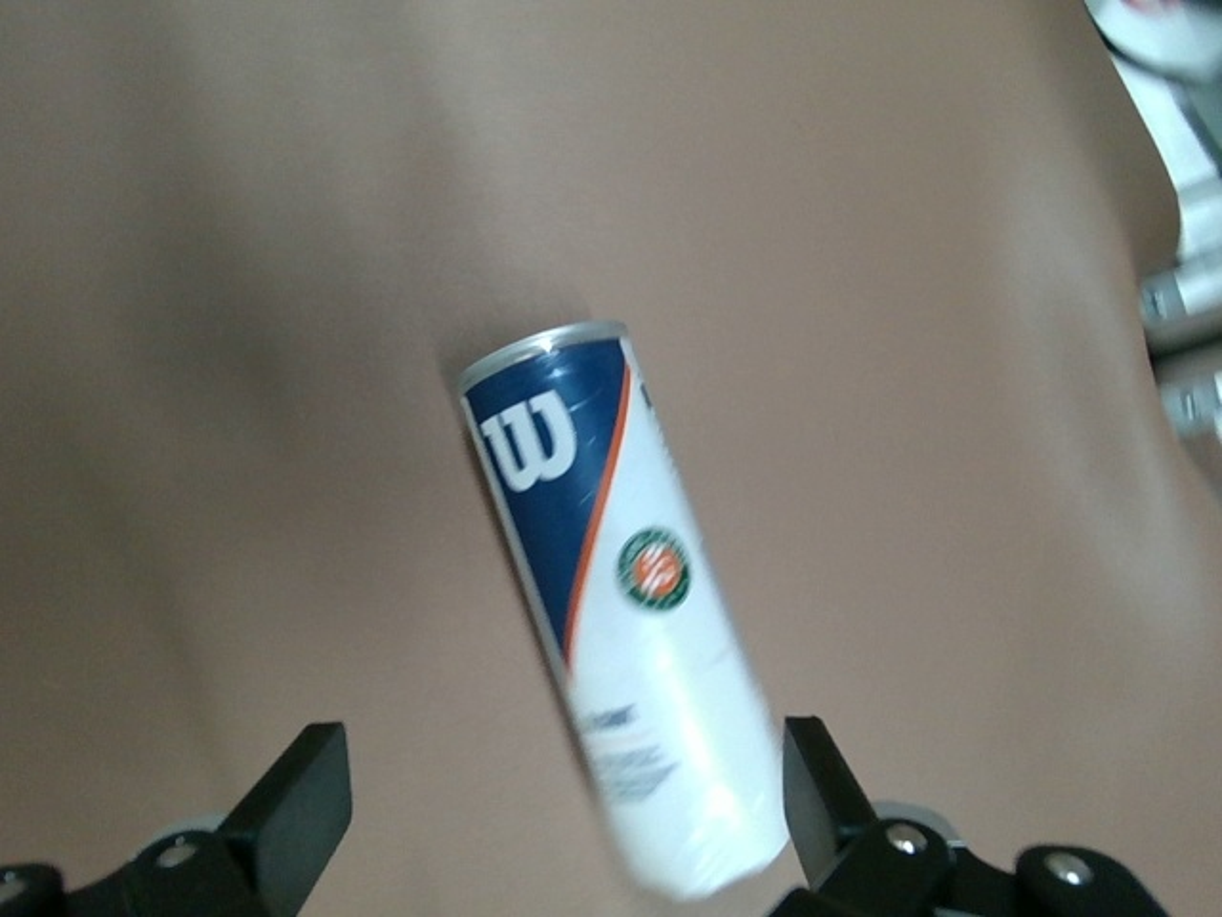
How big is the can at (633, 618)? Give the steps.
Real span: about 20.8 cm
Edge pixels: (529, 338), (732, 880)
Span in the image = sqrt((732 - 529)^2 + (880 - 338)^2) = 579 px
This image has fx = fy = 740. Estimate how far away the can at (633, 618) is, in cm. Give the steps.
Distance from the camera = focal length * real span / span in the image = 740 * 20.8 / 579 = 26.6 cm
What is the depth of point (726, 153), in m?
0.359
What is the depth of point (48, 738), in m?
0.264
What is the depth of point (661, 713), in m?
0.263
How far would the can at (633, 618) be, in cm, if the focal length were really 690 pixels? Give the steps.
Distance from the camera = focal length * real span / span in the image = 690 * 20.8 / 579 = 24.8 cm
